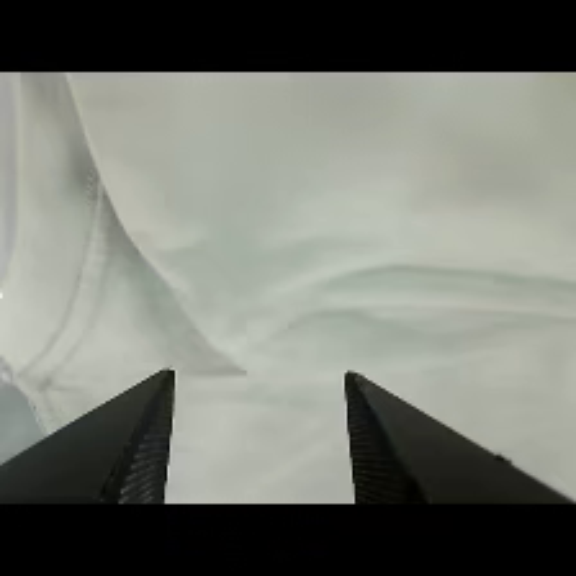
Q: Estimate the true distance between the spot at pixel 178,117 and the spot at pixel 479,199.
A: 10.4 centimetres.
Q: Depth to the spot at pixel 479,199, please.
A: 21.0 centimetres.
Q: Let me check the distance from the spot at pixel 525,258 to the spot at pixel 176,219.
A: 12.7 centimetres.
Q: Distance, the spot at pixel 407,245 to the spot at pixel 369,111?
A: 5.1 centimetres.
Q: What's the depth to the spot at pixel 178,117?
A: 18.9 centimetres.
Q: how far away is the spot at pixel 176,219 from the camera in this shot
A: 21.0 centimetres.
